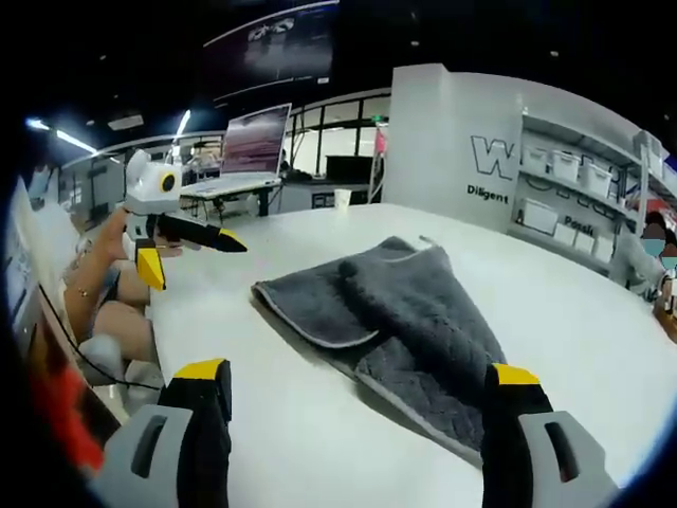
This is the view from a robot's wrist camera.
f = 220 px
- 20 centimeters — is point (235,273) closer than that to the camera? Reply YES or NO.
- NO
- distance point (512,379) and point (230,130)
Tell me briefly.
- Best guess: 98.6 centimeters.
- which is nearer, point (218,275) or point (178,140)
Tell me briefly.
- Point (218,275) is closer to the camera.
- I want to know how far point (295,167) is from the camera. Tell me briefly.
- I'd say 493.3 centimeters.
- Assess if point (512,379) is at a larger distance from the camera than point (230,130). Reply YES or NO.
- NO
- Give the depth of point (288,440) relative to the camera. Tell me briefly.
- Estimated at 12.0 centimeters.
